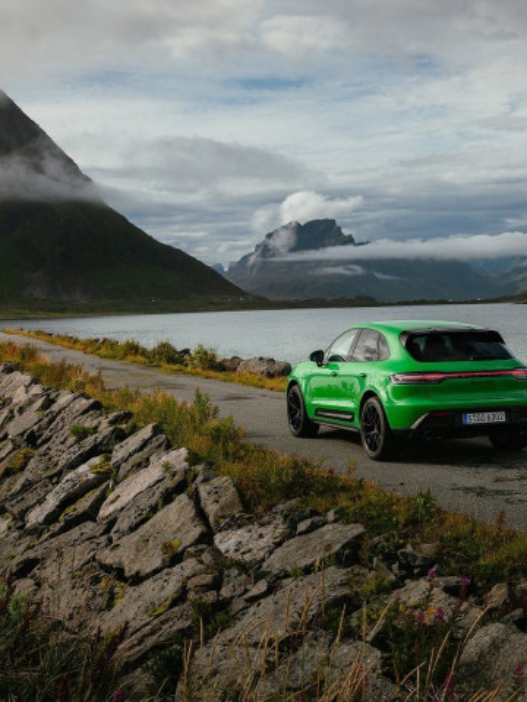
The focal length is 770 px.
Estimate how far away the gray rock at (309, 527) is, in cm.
733.6
